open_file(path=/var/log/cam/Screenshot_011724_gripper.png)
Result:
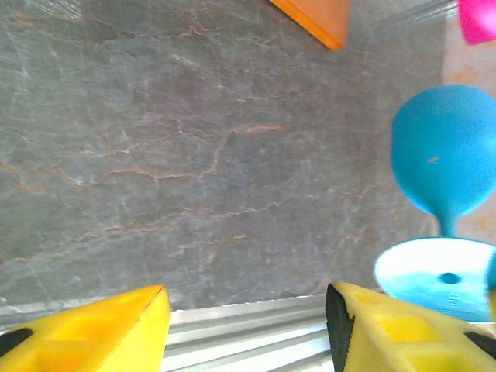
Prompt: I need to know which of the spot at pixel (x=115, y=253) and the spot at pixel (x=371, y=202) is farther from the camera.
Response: spot at pixel (x=371, y=202)

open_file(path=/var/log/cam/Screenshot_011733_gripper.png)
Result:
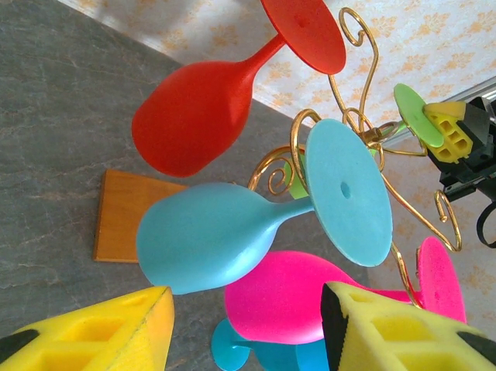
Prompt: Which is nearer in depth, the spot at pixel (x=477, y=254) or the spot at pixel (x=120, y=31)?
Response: spot at pixel (x=120, y=31)

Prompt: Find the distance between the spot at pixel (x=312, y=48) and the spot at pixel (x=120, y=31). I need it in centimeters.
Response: 47.1

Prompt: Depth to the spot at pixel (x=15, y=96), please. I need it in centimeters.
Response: 38.0

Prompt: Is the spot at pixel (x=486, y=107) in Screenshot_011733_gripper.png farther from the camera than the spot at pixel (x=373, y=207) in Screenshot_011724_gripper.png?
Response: no

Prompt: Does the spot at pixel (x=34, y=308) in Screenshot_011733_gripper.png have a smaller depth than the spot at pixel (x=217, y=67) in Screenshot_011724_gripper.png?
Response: no

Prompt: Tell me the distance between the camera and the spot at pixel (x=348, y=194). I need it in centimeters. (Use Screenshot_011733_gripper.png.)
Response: 15.5

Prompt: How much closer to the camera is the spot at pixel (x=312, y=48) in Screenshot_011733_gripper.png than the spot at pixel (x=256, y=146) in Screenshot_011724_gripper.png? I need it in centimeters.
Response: 14.5

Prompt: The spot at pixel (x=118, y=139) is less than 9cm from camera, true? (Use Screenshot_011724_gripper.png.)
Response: no

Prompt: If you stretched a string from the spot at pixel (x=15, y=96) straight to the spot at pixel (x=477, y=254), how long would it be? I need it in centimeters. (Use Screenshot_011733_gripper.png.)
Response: 89.7

